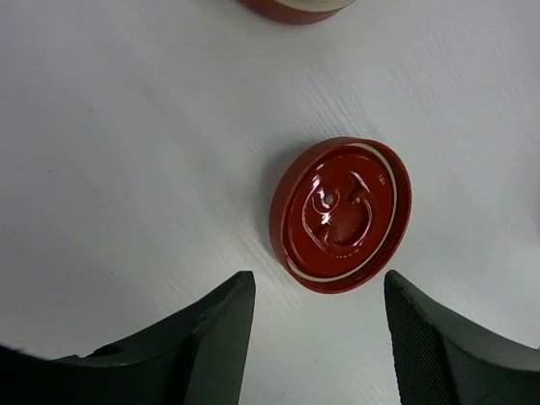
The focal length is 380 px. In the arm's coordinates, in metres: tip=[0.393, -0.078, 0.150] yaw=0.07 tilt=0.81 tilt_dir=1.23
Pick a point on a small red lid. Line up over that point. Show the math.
Small red lid: pixel (342, 202)
Spot straight below the gripper: (245, 234)
Error right in the picture ≈ 0.068 m
Error up in the picture ≈ 0.023 m
Picture right, in the arm's axes = (cos(yaw), sin(yaw)) = (cos(0.07), sin(0.07)) = (0.998, 0.070)
Picture up, in the arm's axes = (-sin(yaw), cos(yaw)) = (-0.070, 0.998)
Move = error right × picture right + error up × picture up = 0.068 × (0.998, 0.070) + 0.023 × (-0.070, 0.998) = (0.066, 0.028) m
Goal = tip + move = (0.393, -0.078) + (0.066, 0.028) = (0.459, -0.050) m
Distance to move = √(0.066² + 0.028²) = 0.072 m
Lined up to begin with (within 0.02 m)? 0.072 ≥ 0.02, so no
